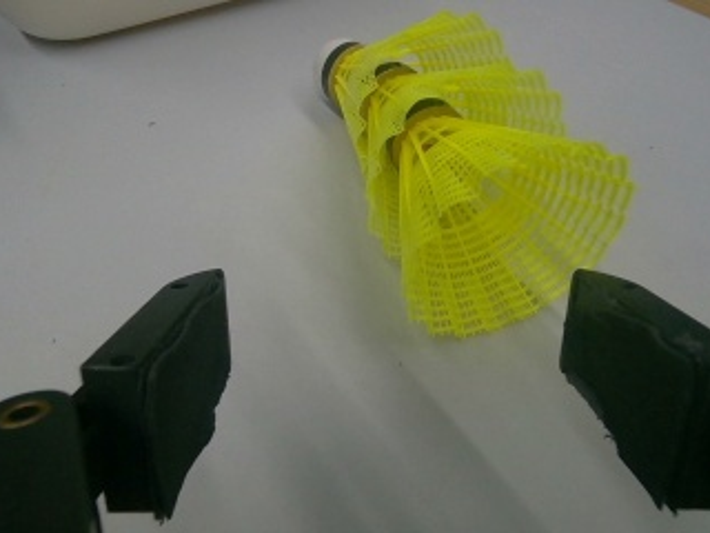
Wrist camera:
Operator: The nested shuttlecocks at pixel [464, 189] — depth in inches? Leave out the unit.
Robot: 4.5
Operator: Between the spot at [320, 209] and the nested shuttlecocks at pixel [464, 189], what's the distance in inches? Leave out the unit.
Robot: 2.8
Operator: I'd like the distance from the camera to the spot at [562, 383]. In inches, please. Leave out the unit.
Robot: 5.4
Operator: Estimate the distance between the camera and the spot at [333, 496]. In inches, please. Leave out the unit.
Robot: 4.6
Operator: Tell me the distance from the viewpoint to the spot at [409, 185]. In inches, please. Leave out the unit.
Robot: 4.6
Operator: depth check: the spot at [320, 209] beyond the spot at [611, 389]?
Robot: yes
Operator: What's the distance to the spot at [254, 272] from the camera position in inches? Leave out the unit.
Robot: 6.2
